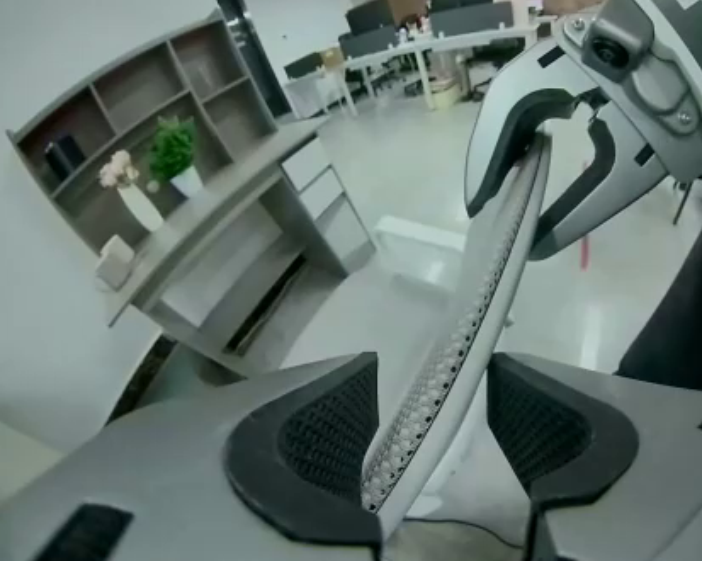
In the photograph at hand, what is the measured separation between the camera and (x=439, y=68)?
2.067m

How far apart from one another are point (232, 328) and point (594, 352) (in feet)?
4.367

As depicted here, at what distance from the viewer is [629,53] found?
3.4 centimetres

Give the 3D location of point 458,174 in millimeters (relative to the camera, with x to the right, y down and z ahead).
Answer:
(698, -710, 1512)

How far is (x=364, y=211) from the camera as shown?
1.676 m

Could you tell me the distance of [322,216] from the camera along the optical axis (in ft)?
3.526

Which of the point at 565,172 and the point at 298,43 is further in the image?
the point at 298,43

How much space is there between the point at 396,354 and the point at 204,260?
0.885 m

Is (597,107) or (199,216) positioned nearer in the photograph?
(597,107)

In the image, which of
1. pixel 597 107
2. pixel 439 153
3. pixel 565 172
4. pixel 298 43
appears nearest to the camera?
pixel 597 107

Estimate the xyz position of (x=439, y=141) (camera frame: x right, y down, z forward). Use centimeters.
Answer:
(70.6, -117.1, 187.0)

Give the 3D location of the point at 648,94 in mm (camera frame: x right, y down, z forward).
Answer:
(118, -73, 41)

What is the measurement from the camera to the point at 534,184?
0.101 m

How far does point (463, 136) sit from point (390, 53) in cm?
135.2

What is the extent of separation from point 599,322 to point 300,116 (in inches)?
175.76

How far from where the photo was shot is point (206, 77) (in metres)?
0.855

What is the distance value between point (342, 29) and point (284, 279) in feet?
15.801

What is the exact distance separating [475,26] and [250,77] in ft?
6.699

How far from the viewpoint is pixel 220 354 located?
1.023 m

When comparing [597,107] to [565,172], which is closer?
[597,107]

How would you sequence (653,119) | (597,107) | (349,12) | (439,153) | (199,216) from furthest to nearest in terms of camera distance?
(349,12)
(439,153)
(199,216)
(597,107)
(653,119)

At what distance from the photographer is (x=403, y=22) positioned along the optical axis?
188.5cm

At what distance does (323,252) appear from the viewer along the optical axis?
4.020 ft
